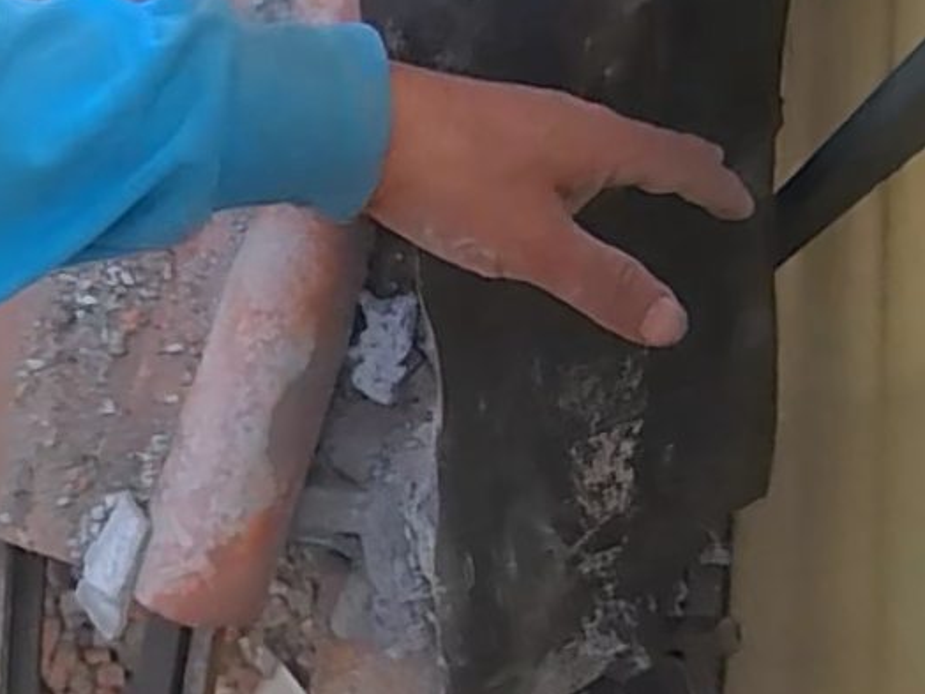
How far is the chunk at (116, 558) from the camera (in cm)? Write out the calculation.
Endpoints: (129, 493), (96, 634)
Physical span ≈ 7.6 cm
Span in the image = √((129 - 96)² + (634 - 493)²) = 145 px
Focal length ≈ 1030 px
Distance = focal length × physical span / span in the image = 1030 × 7.6 / 145 = 54.0 cm
